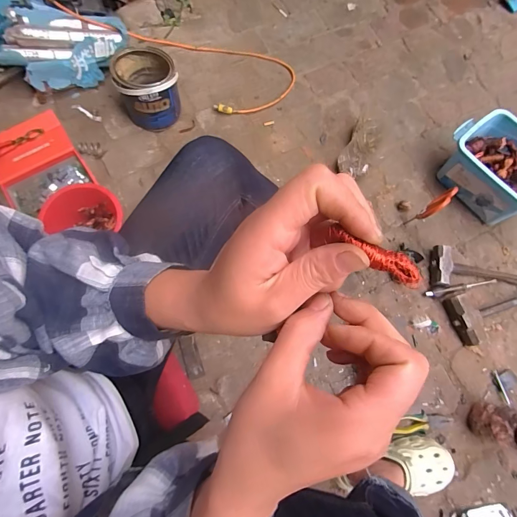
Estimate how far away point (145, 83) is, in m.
0.832
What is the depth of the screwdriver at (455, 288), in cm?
83.6
